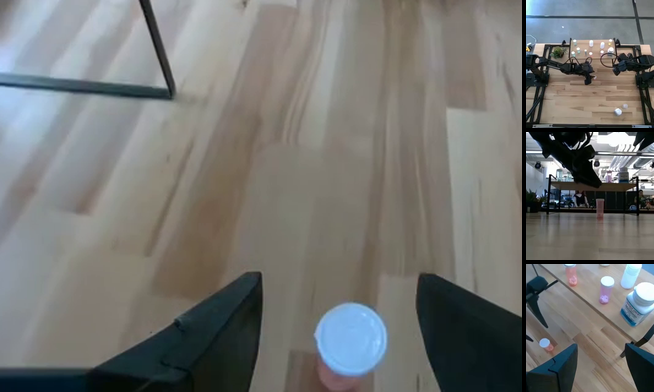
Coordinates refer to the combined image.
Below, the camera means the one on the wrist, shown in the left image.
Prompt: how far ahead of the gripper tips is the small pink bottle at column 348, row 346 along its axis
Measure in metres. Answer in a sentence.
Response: The approach-axis offset between the TCP and the small pink bottle at column 348, row 346 is 0.026 m.

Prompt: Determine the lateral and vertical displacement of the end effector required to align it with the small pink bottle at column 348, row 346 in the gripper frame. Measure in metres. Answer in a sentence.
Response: The planar move that aligns the end effector with the small pink bottle at column 348, row 346 is 0.004 m to the right and 0.038 m down.

